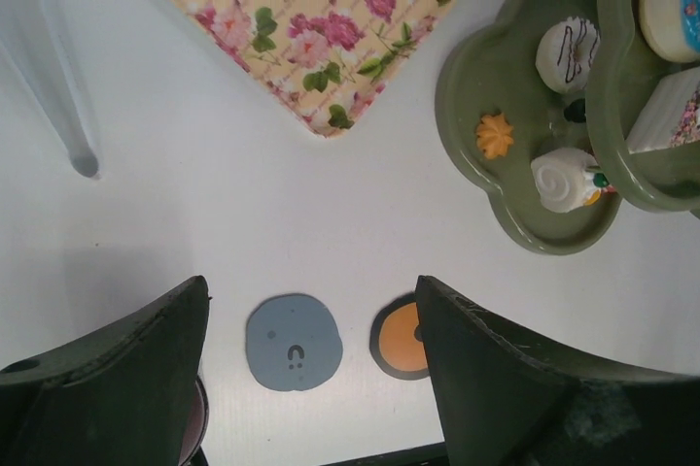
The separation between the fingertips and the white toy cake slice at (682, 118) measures 271 millimeters.
